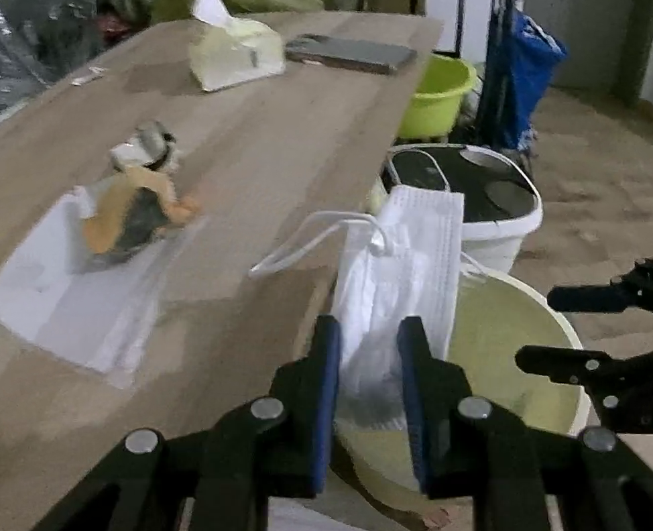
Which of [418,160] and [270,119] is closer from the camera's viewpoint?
[270,119]

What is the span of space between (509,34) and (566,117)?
3.475 ft

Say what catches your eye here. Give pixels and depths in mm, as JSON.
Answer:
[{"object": "white sheet", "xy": [68, 289], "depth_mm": 220}, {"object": "orange wrapper", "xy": [135, 214], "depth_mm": 205}, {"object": "white face mask", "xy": [404, 261], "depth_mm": 143}, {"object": "tissue box", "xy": [235, 53], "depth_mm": 382}, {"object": "blue trolley", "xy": [524, 60], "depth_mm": 1065}, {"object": "phone", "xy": [350, 53], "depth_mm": 424}]

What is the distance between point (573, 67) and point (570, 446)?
2.746m

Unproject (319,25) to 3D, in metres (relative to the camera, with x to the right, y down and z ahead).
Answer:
(-0.017, -0.361, 0.549)

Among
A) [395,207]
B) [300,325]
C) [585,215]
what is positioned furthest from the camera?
[585,215]

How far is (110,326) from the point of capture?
200 millimetres

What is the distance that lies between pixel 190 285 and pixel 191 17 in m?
0.738

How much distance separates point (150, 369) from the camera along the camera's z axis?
0.600 feet

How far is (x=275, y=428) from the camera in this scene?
77 millimetres

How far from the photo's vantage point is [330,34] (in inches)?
19.97

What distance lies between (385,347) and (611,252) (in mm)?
1367

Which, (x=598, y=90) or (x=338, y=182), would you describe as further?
(x=598, y=90)

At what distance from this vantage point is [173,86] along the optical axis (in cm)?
43.1

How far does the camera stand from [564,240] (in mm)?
1197

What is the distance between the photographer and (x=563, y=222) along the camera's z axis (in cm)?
125.6

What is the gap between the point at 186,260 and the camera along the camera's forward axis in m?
0.232

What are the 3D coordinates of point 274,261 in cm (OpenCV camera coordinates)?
(-2.9, -0.2, 22.8)
